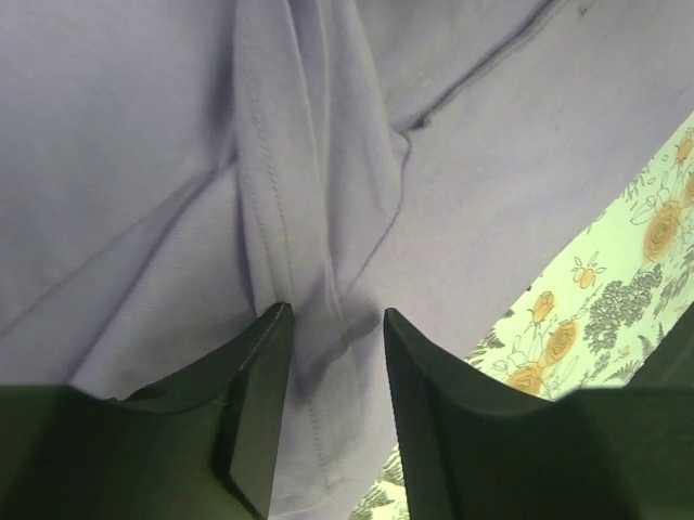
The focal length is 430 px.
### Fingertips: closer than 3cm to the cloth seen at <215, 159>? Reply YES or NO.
NO

